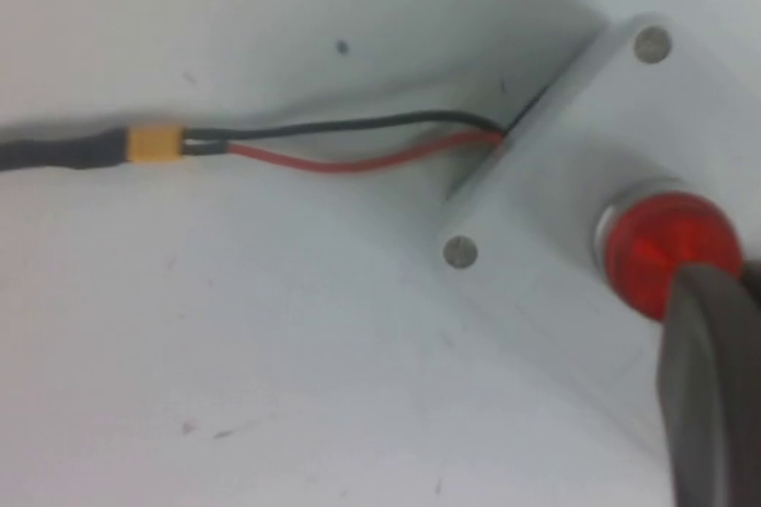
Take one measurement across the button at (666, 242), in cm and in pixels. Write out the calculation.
Real size ≈ 2.6 cm
Opposite edges: (606, 278), (721, 210)
Size in pixels = √((721 - 606)² + (278 - 210)²) = 134 px
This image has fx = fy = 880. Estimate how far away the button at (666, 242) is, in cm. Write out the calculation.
Distance from the camera = focal length × real size / size in pixels = 880 × 2.6 / 134 = 17.1 cm
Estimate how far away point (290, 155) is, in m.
0.270
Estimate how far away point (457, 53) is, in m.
0.261
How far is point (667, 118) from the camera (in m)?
0.187
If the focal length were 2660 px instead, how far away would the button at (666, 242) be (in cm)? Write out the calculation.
Distance from the camera = focal length × real size / size in pixels = 2660 × 2.6 / 134 = 51.6 cm
